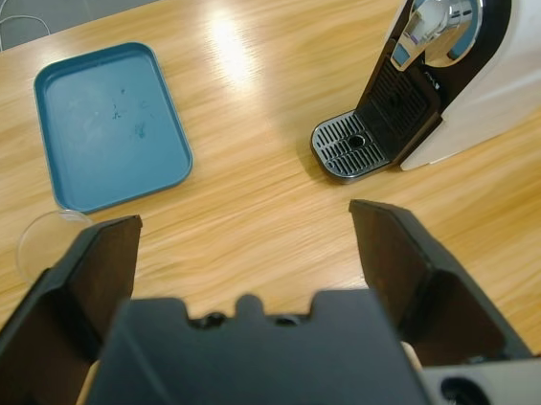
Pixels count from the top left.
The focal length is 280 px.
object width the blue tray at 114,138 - 17.0 centimetres.
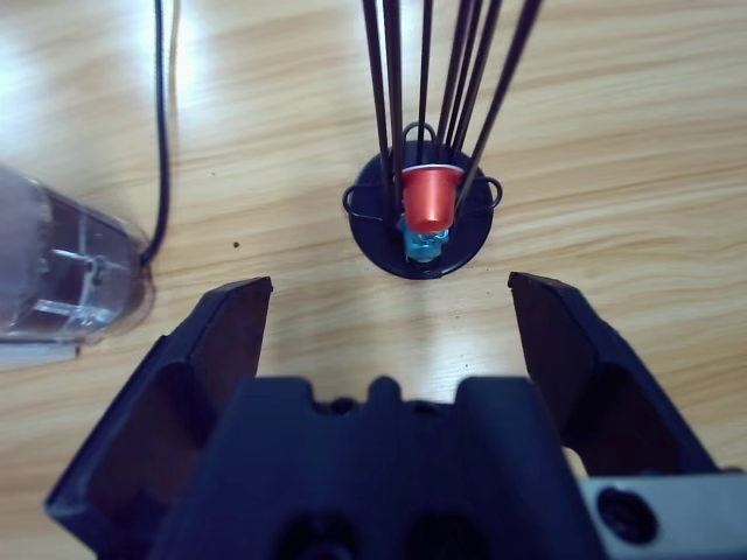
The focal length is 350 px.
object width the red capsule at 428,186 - 2.5 centimetres.
